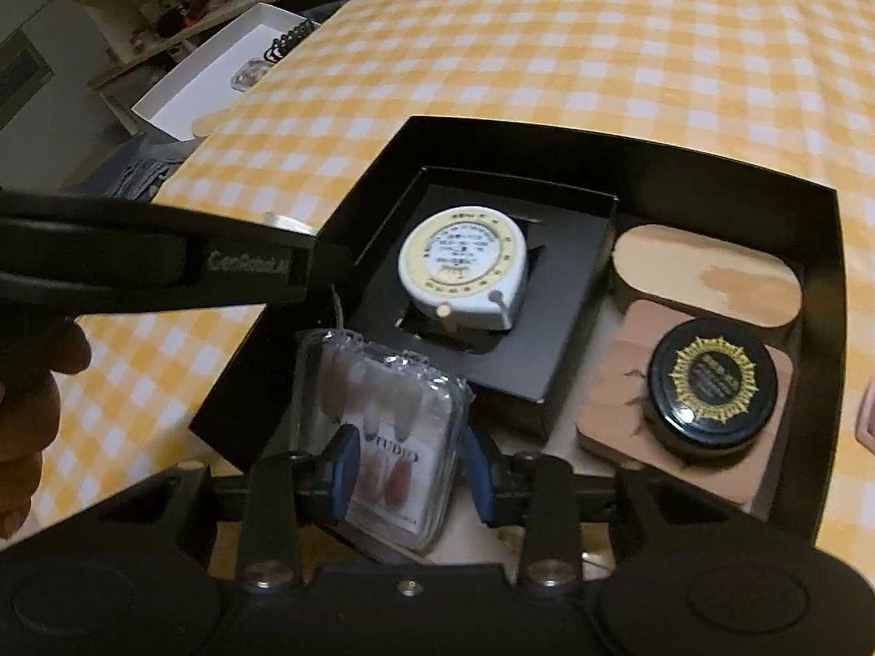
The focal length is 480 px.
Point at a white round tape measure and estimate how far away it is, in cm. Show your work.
Position in the image: (465, 268)
Opposite edges: (397, 266), (527, 269)
Size in the image = √((527 - 397)² + (269 - 266)²) = 130 px
Real size ≈ 5.4 cm
Distance from the camera = focal length × real size / size in the image = 480 × 5.4 / 130 = 19.9 cm
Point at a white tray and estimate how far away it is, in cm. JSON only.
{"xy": [210, 74], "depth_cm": 68.4}
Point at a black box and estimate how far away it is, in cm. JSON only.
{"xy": [598, 142], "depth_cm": 18.5}
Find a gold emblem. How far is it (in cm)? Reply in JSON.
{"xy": [708, 378], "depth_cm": 14.1}
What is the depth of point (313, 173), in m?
0.334
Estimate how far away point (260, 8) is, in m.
0.715
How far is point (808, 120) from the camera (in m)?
0.209
